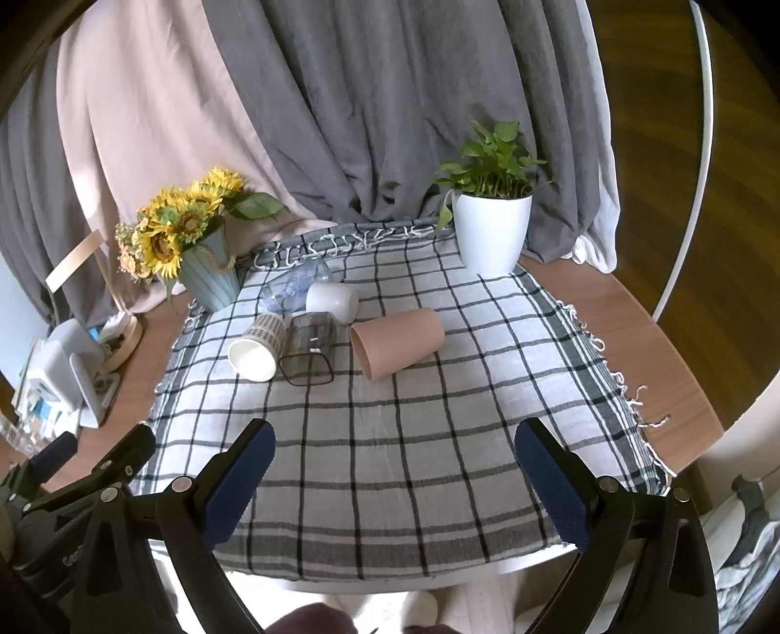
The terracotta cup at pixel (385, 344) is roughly 66 mm across.
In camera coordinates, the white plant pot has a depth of 439 mm.
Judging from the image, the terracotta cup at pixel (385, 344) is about 120 mm long.
